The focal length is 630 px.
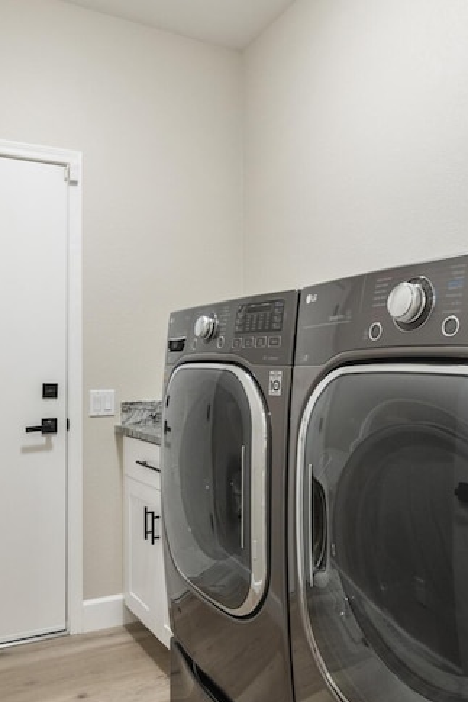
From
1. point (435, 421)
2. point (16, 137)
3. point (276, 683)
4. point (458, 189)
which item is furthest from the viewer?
point (16, 137)

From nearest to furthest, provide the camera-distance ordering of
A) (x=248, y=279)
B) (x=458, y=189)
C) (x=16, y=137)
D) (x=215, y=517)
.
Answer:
1. (x=215, y=517)
2. (x=458, y=189)
3. (x=16, y=137)
4. (x=248, y=279)

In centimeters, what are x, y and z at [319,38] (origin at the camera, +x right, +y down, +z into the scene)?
(35, -126, 261)

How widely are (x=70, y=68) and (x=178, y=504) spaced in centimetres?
204

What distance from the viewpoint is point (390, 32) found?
87.0 inches

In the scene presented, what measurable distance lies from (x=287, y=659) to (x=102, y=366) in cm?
185

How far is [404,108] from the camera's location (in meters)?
2.14

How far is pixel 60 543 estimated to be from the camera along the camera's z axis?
8.84 ft

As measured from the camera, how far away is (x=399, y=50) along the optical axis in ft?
7.11

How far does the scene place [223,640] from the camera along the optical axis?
1453 mm

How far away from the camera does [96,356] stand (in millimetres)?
2817

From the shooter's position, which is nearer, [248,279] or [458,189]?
[458,189]

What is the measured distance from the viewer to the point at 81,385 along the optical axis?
277 centimetres

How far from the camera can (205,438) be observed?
62.1 inches

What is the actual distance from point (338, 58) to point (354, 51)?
10 centimetres

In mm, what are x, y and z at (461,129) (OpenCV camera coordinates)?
(688, -662, 1915)

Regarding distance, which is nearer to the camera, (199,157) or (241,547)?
(241,547)

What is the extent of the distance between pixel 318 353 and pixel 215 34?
2.45 meters

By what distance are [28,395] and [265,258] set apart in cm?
124

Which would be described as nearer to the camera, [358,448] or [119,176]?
[358,448]

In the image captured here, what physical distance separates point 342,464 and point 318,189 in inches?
69.7

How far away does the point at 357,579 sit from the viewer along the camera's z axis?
1.02 meters

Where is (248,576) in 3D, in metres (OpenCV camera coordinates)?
(0.03, 0.49, 1.33)
